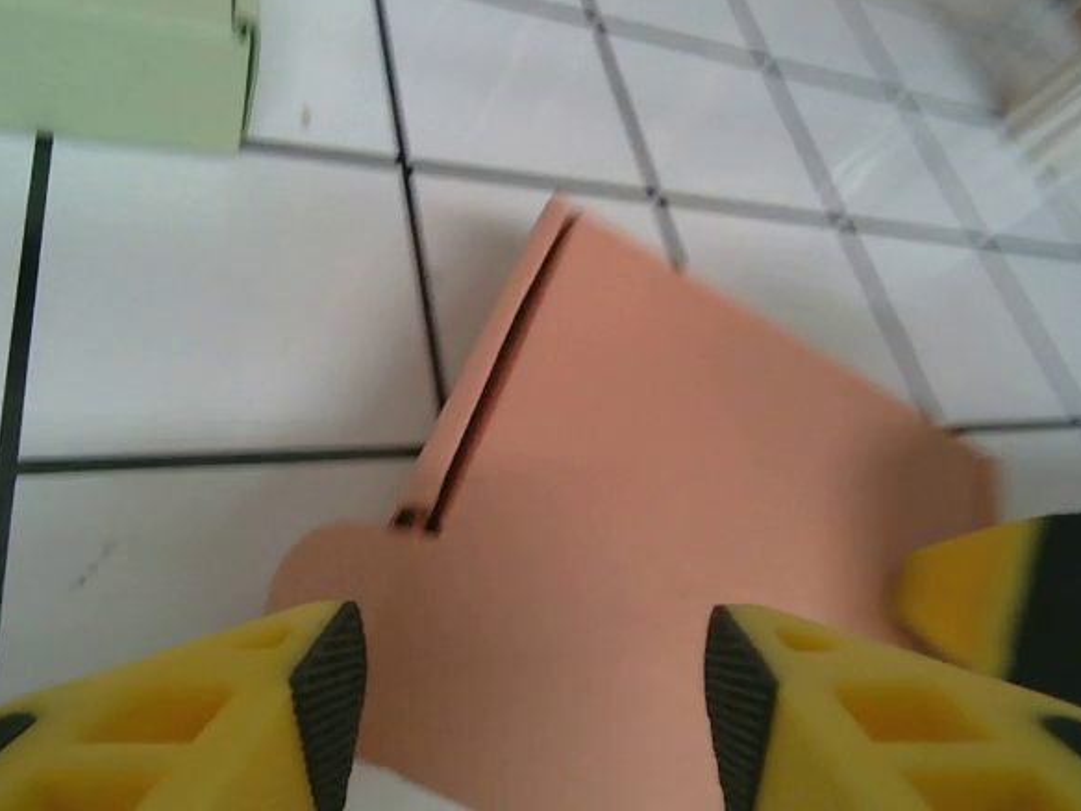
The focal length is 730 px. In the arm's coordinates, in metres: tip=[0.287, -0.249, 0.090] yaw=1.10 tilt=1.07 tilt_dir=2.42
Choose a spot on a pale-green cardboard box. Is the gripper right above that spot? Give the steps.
Pale-green cardboard box: at (80, 28)
Going straight down, the gripper lands at: (429, 687)
Offset right in the image ≈ -0.095 m
Offset up in the image ≈ 0.137 m
Image right, in the arm's axes = (cos(yaw), sin(yaw)) = (cos(1.10), sin(1.10)) = (0.454, 0.891)
Image up, in the arm's axes = (-sin(yaw), cos(yaw)) = (-0.891, 0.454)
Move = offset right · image right + offset up · image up = -0.095 · (0.454, 0.891) + 0.137 · (-0.891, 0.454) = (-0.165, -0.022) m
Target = tip + move = (0.287, -0.249) + (-0.165, -0.022) = (0.122, -0.271) m
Distance to move = √((-0.165)² + (-0.022)²) = 0.166 m
Lined up (within 0.02 m)? 0.166 ≥ 0.02, so no
